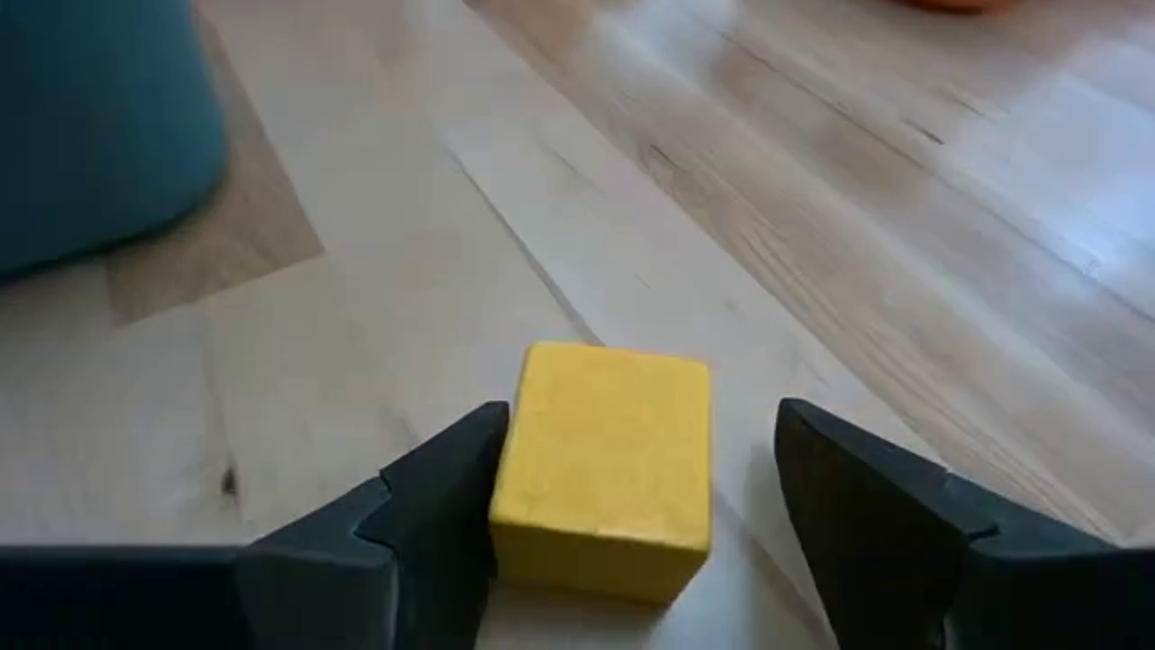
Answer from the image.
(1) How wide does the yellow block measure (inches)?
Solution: 1.2
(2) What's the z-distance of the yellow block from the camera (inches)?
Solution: 3.3
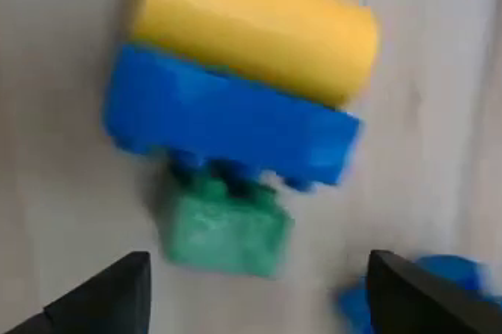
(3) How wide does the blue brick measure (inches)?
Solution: 0.9
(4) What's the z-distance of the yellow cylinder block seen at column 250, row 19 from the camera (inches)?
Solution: 4.6
